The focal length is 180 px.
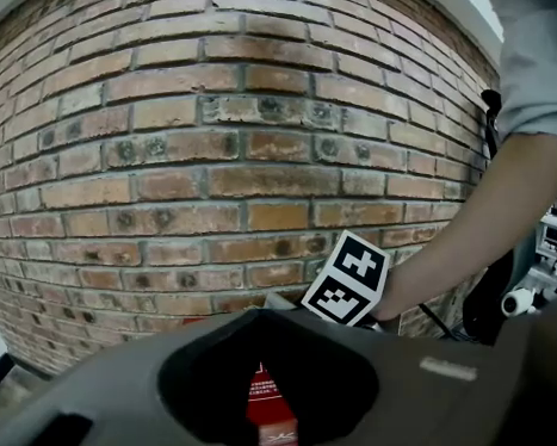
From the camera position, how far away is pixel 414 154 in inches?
14.33

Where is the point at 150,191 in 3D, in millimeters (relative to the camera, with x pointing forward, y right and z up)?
(249, -208, 53)

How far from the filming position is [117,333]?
0.288 metres

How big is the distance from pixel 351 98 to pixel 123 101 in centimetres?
40.8

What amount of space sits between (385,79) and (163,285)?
0.627 m

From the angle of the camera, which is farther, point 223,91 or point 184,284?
point 184,284

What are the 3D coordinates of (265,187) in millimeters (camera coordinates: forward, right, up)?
(296, -21, 59)

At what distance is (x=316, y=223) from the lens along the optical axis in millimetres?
337

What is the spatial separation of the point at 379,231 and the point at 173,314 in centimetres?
47.9

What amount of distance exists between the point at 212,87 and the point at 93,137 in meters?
0.228

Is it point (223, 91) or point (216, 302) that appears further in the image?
point (216, 302)

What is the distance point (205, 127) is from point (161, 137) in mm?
74

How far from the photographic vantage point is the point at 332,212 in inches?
13.37

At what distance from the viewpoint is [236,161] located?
27.6 centimetres

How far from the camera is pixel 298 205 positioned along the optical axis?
32.0 cm

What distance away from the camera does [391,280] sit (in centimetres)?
19.4

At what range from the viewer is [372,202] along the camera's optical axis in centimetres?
35.9

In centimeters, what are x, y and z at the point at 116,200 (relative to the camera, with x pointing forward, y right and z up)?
(23.5, -27.6, 3.9)

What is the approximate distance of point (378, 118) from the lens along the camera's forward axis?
32.1 cm

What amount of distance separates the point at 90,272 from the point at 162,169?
0.274 meters
